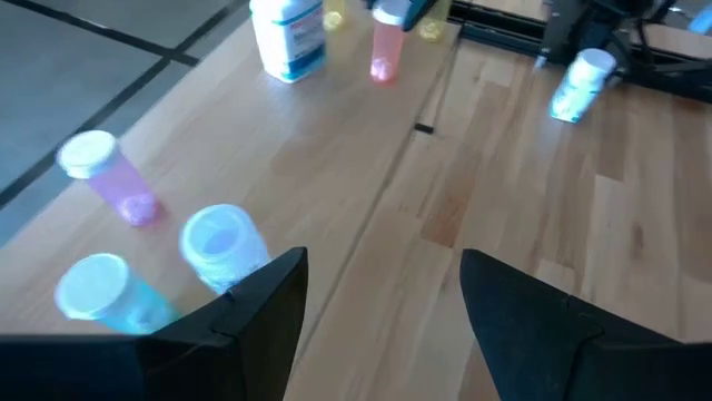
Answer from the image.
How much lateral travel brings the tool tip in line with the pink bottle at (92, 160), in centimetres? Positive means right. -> -14.3
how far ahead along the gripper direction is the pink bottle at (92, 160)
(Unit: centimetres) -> 7.7
